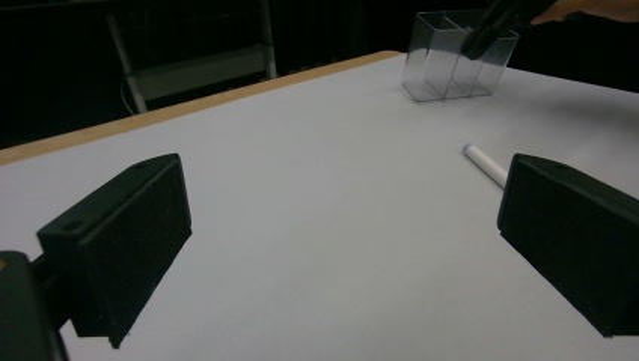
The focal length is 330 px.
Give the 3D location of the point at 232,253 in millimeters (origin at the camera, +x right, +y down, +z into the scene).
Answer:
(-64, 56, 247)

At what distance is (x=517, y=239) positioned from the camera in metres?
0.087

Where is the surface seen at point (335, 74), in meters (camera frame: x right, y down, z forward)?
(0.031, -0.188, 0.583)

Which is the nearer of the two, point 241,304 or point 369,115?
point 241,304

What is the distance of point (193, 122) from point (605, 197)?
1.447 feet

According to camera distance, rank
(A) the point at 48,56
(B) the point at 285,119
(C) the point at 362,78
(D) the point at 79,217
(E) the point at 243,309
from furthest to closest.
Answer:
(A) the point at 48,56 > (C) the point at 362,78 > (B) the point at 285,119 > (E) the point at 243,309 > (D) the point at 79,217

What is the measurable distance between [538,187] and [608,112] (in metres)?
0.484

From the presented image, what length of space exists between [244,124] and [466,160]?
10.72 inches

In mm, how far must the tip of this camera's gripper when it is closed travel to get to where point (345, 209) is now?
173

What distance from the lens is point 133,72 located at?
4.982 feet

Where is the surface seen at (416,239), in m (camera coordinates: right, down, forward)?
(0.076, 0.047, 0.251)

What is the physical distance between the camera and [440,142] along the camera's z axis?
376 millimetres

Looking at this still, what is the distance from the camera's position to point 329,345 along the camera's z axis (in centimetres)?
18.5

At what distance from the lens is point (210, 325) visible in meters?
0.198

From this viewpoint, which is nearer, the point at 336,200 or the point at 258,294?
the point at 258,294

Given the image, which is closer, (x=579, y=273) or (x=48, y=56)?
(x=579, y=273)

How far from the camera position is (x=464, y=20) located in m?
0.450

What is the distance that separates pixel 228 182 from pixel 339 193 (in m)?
0.112

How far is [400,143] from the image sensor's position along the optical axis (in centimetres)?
37.7

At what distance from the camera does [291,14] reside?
89.63 inches

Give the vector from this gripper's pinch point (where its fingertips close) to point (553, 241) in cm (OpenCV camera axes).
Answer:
(4.4, 0.8, -3.7)

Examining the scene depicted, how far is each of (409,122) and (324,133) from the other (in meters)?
0.111

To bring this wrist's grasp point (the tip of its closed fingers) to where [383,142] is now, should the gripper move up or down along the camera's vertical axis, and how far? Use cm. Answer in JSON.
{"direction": "up", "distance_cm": 5.0}

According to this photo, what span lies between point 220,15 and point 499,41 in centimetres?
178.7

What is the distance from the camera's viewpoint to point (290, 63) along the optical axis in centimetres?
244.6

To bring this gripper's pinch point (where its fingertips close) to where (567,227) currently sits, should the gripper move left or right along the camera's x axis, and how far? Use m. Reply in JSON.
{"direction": "right", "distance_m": 0.044}

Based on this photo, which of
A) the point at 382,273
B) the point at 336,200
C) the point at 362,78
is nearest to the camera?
the point at 382,273
